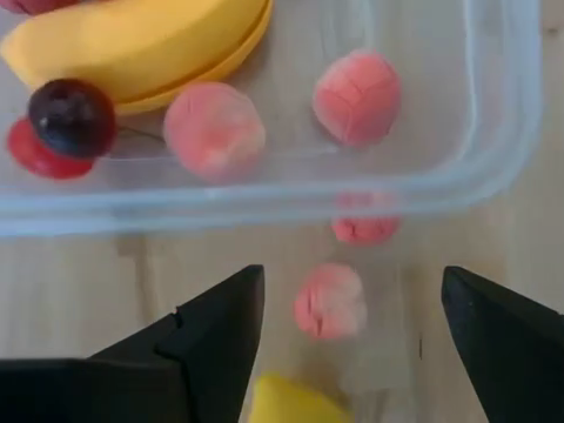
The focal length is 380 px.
Question: What distance is the dark cherry at <71, 115> from the camera at, in centimeters? Roughly is fine.
Answer: Roughly 11 cm

Question: Checking: how far is the point at <261, 206> from my camera right now, in centimeters? Roughly is fine.
Answer: Roughly 14 cm

Question: Tell me how far it is between the dark cherry at <71, 115> and the yellow banana at <142, 47>. Use centimeters. Roughly is fine.
Answer: Roughly 3 cm

Question: Compute the depth difference, the point at <371, 37> minus the yellow banana at <142, 47>. Use centimeters. Roughly is fine.
Answer: Roughly 3 cm

Question: Find the distance between the point at <323, 236> and the camera. Use centimeters. Roughly is fine.
Answer: Roughly 14 cm

